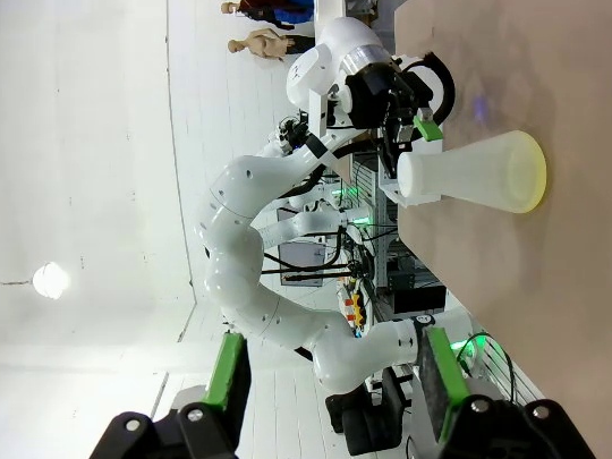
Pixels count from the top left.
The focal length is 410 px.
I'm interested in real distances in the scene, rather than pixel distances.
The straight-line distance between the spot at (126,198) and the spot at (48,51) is 2.12m.
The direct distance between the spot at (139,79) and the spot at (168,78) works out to 0.34m.
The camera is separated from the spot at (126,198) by 4.56m.
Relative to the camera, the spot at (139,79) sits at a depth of 4.19m.
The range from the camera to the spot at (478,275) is 0.63m.
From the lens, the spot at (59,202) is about 4.44m away.
